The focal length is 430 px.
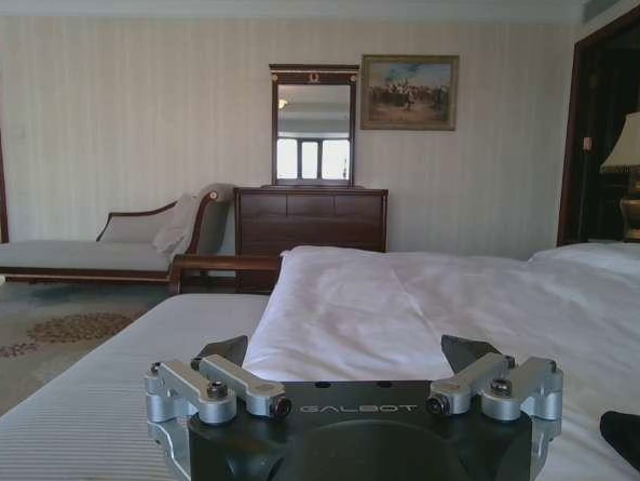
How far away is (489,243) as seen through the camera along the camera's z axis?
371.1 cm

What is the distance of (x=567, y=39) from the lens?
3512mm

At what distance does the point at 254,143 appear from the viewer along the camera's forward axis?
3656mm

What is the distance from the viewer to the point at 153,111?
3.645m

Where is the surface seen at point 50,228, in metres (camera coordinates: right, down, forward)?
(-2.391, -0.104, 3.770)

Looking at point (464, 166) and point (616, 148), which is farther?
point (464, 166)

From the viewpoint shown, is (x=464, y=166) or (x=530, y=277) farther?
(x=464, y=166)

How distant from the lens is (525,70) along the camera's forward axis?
139.66 inches

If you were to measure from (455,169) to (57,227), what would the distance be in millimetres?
3527

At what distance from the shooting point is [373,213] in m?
3.223

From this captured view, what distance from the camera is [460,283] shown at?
3.643 ft

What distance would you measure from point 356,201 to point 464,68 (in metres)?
1.514

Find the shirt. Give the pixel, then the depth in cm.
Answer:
(639, 441), 39.4 cm

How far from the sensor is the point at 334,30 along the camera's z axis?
3.546 metres

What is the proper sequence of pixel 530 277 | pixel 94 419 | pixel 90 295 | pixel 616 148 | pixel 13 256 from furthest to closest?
pixel 90 295 → pixel 13 256 → pixel 616 148 → pixel 530 277 → pixel 94 419

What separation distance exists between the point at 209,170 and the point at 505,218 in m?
2.596

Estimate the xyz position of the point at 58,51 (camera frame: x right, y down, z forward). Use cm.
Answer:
(-220.0, -159.2, 360.1)

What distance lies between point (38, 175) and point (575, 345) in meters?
4.244
